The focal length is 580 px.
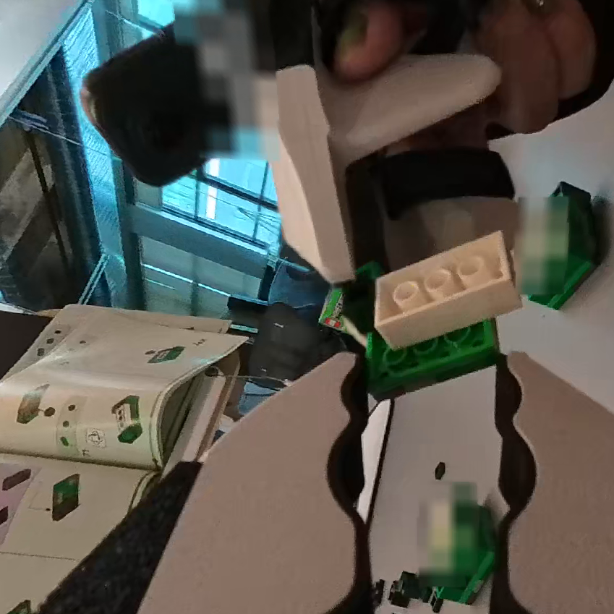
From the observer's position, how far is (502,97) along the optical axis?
185mm

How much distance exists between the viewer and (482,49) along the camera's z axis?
0.178 m

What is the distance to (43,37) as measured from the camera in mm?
3687

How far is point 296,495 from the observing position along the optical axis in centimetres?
8.6

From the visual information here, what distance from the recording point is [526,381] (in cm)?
10.8

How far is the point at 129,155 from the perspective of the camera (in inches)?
9.95

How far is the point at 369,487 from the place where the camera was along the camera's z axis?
0.491 m

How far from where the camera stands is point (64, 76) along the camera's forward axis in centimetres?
482.4

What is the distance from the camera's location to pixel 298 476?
0.090 m
